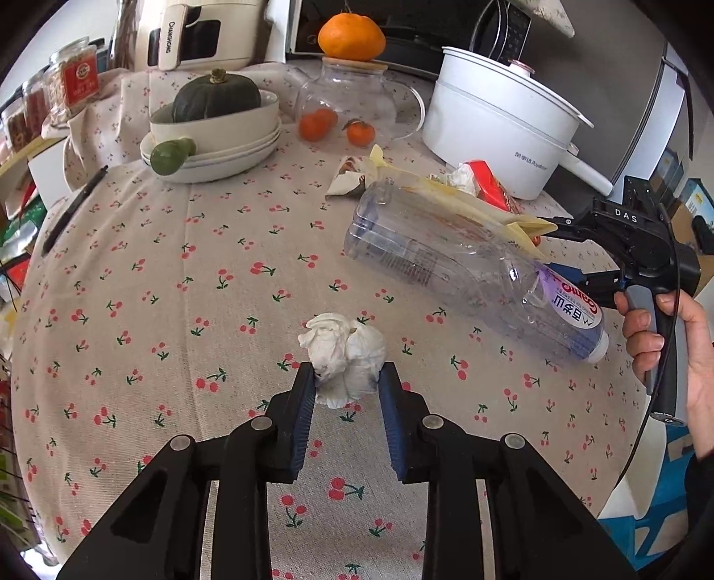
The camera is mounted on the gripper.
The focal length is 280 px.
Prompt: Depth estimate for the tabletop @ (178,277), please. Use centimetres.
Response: About 17.0 cm

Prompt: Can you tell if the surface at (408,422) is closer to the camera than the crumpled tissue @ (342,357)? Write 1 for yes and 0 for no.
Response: 1

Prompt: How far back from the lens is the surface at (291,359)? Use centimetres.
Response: About 15.2 cm

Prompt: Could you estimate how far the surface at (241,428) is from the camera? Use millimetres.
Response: About 71 mm

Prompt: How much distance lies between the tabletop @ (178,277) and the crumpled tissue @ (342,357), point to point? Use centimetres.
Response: About 13.8 cm

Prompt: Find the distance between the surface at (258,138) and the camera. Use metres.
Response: About 0.234 m

